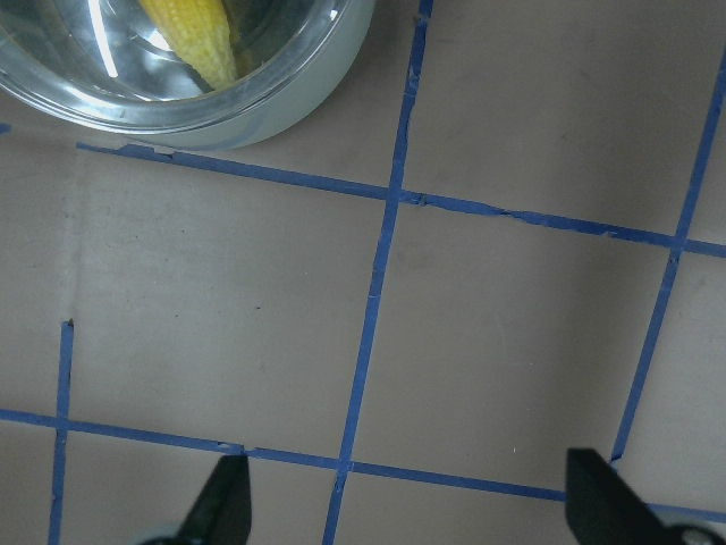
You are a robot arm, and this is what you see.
In camera coordinates, the spot at pixel <470, 253> has a depth of 426 mm.
Relative to the camera, the spot at pixel <394, 383> is deeper than the spot at pixel <116, 98> by 168 mm.
The picture puts the spot at pixel <459, 260> at a depth of 427 mm.
